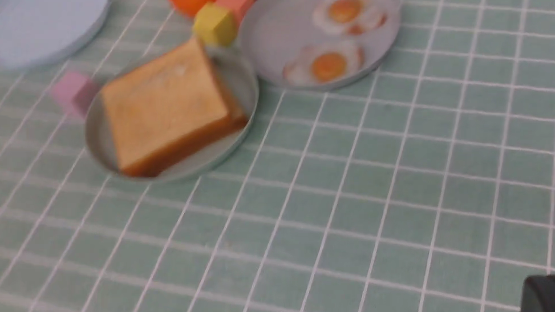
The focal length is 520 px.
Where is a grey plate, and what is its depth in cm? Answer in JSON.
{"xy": [235, 69], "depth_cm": 58.6}
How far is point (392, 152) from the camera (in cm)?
51.2
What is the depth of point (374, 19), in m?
0.605
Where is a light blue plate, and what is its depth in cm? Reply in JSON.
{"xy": [40, 18], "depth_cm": 70.2}
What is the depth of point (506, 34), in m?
0.576
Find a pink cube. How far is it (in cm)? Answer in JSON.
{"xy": [75, 89], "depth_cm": 57.0}
